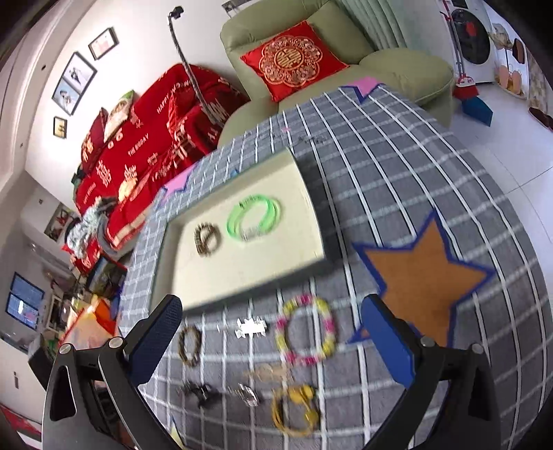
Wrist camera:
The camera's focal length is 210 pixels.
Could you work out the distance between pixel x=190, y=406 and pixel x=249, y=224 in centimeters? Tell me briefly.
I get 27.9 cm.
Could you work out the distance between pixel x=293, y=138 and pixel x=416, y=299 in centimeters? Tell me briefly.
I get 34.9 cm.
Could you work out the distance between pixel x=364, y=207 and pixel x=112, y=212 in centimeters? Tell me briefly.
I get 203.1 cm.
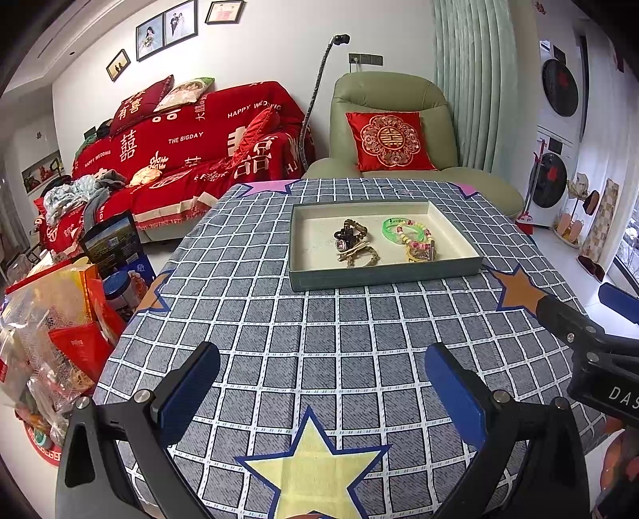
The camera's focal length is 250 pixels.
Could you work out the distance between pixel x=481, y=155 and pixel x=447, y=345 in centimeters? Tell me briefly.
I get 135.7 cm.
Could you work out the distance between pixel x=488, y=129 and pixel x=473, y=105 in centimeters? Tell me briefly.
I get 19.4 cm.
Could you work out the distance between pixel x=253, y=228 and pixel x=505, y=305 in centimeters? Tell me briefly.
I get 46.3 cm.
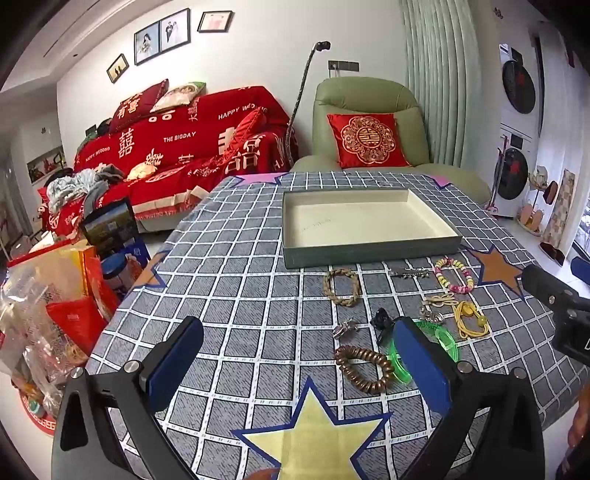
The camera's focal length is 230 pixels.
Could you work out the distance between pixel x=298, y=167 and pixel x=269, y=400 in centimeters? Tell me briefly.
I get 91.6 cm.
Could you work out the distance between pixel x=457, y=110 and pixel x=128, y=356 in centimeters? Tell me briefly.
I get 164.9 cm.
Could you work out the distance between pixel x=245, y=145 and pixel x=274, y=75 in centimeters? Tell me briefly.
I get 105.2 cm.
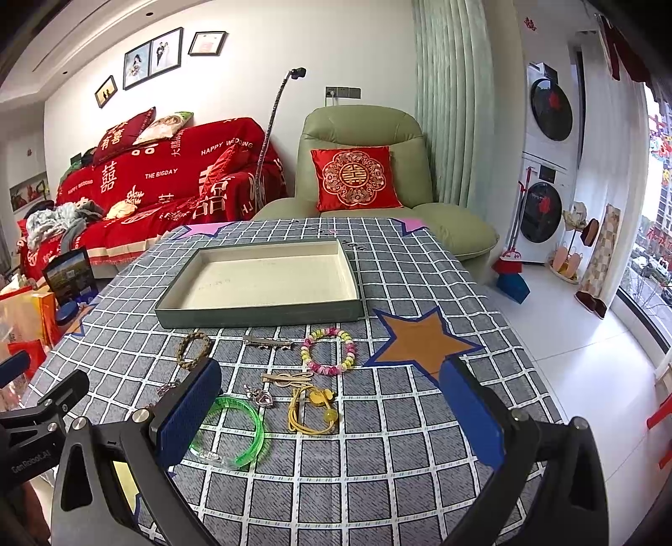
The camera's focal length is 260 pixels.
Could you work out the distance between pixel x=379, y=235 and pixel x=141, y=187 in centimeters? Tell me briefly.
I get 188.5 cm.
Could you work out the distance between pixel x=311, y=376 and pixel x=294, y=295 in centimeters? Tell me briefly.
I get 15.4 cm.
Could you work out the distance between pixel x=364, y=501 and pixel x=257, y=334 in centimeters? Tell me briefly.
I get 23.3 cm.
